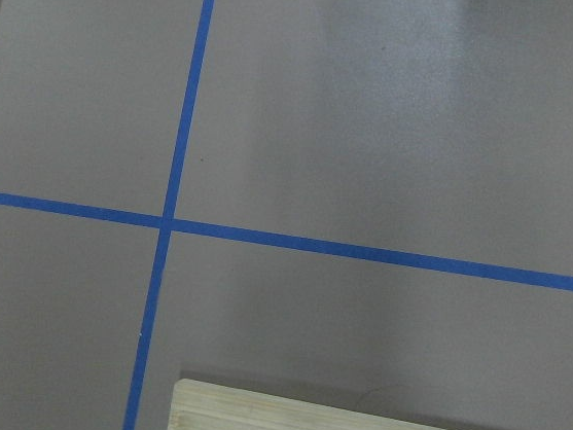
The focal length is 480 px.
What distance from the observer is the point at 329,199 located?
37.9 centimetres

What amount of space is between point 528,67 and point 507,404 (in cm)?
25.4

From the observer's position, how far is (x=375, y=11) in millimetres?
389

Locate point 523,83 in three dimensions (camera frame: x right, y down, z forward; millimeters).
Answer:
(183, -101, 361)

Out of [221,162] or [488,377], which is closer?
[488,377]

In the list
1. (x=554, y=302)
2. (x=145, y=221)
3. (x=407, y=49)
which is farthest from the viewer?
(x=145, y=221)

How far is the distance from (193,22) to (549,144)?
1.016 feet

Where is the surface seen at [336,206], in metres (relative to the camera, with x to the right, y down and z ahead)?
(0.040, -0.007, 0.378)

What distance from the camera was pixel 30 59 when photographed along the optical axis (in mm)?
443

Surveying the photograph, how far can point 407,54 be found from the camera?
0.38 metres

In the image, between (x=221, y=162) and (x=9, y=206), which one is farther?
(x=9, y=206)

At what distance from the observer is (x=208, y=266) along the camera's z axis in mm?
392

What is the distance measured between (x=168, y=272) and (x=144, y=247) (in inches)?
1.18

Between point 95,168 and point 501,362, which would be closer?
point 501,362

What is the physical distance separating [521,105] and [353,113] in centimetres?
12.8

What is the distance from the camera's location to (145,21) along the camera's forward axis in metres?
0.43

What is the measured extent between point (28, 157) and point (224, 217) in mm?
192

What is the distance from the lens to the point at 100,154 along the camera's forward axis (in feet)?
1.38

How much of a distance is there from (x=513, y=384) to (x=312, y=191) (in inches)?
8.11

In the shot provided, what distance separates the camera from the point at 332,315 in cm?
36.9

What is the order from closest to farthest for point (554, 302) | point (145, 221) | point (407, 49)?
1. point (554, 302)
2. point (407, 49)
3. point (145, 221)

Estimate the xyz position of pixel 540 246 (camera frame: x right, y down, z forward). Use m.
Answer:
(0.188, 0.023, 0.347)

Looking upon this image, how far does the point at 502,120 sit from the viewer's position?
361mm
